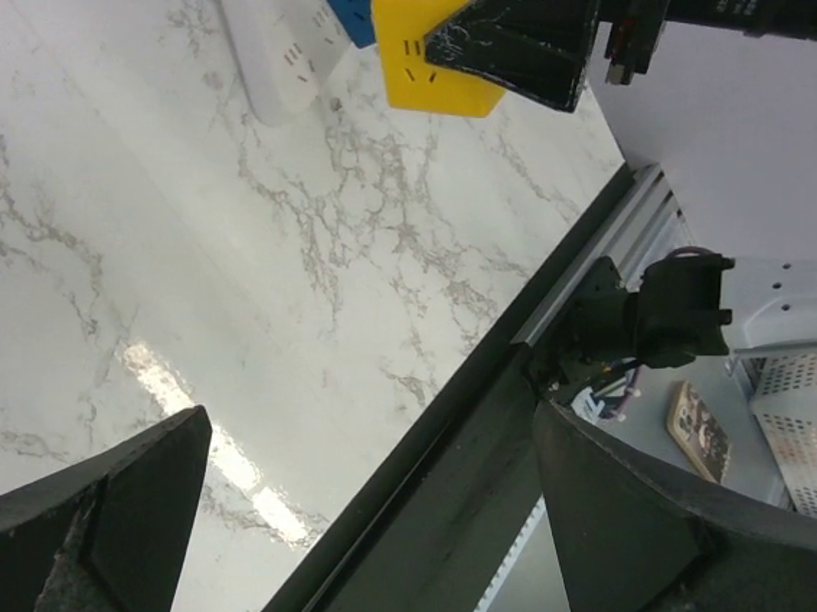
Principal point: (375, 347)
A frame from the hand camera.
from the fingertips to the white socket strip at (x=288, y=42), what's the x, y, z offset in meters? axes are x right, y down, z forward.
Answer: (-0.055, -0.217, 0.214)
